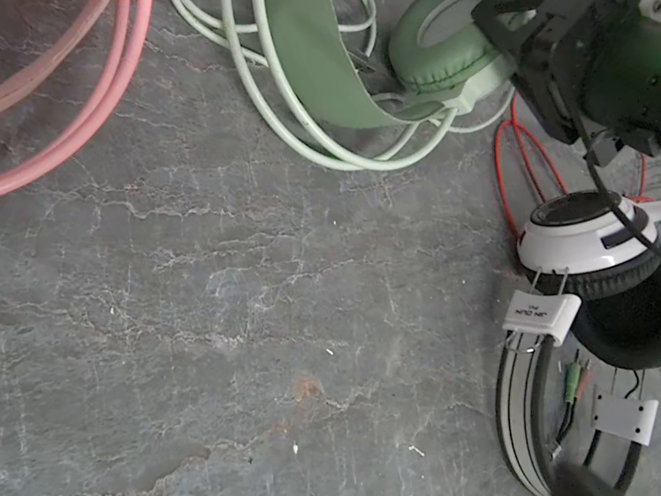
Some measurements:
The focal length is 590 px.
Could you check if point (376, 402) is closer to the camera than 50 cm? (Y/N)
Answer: Y
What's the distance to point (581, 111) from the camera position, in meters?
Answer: 0.337 m from the camera.
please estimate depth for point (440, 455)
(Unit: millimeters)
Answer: That's 415 mm.
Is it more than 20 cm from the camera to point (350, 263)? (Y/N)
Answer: Y
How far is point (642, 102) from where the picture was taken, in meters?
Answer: Roughly 0.302 m from the viewpoint.
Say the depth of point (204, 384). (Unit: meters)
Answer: Roughly 0.294 m.
